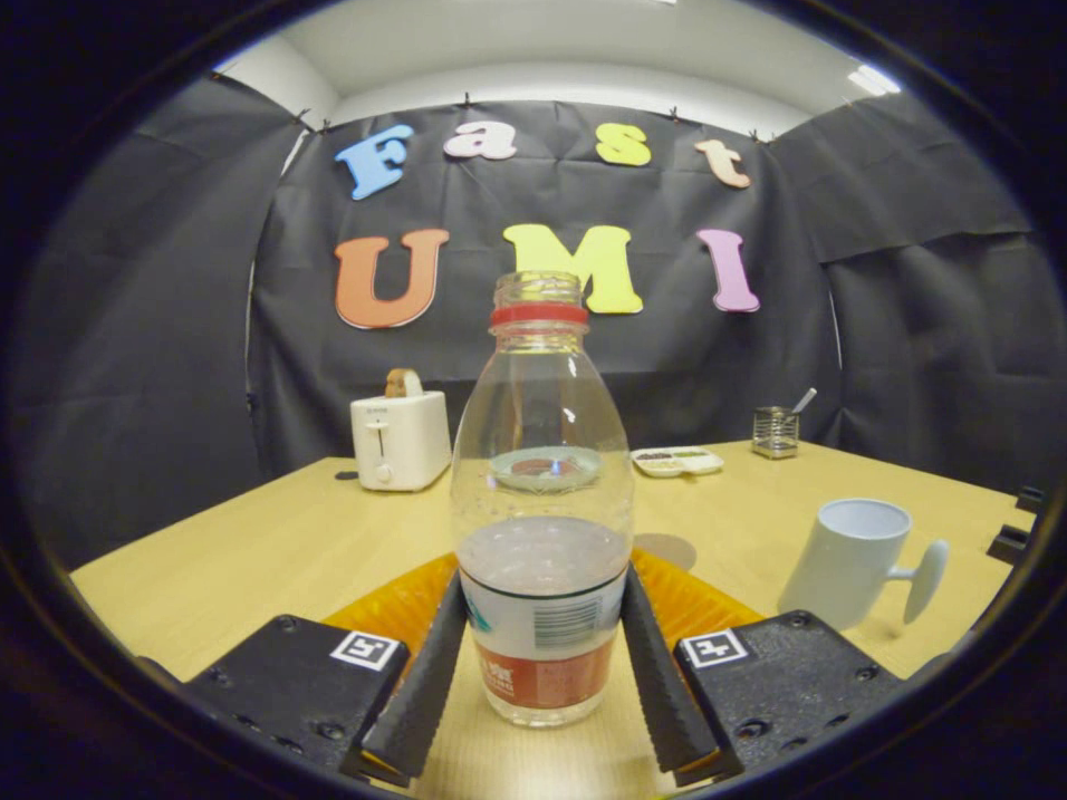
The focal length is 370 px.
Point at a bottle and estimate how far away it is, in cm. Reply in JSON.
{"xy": [544, 483], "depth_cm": 9.9}
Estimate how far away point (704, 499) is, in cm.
45.2
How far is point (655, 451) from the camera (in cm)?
70.1
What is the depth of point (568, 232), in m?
0.836
